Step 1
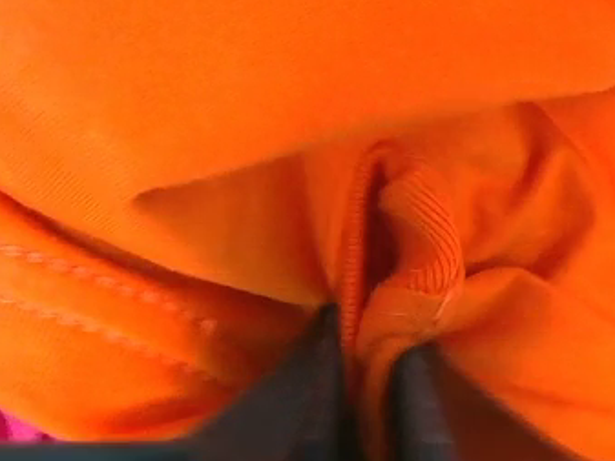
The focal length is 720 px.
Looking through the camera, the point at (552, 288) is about one hundred twenty-eight millimetres away.
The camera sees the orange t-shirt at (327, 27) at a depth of ninety-six millimetres.
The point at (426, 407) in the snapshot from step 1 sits ninety-one millimetres from the camera.
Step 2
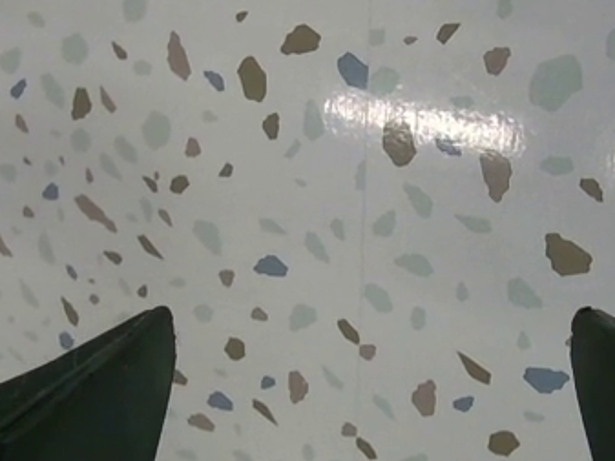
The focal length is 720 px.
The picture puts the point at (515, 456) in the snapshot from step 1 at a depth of seventy-four millimetres.
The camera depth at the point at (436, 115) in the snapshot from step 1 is one hundred four millimetres.
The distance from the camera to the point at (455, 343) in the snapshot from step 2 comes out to three hundred two millimetres.
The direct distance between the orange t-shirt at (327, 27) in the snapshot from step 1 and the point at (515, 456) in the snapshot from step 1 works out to fifty-nine millimetres.
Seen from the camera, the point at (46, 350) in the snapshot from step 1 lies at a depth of one hundred eight millimetres.
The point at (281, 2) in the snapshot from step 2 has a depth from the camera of two hundred eighty-seven millimetres.
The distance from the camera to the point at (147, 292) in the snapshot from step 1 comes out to one hundred ten millimetres.
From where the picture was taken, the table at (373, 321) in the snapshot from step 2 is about three hundred twenty-two millimetres away.
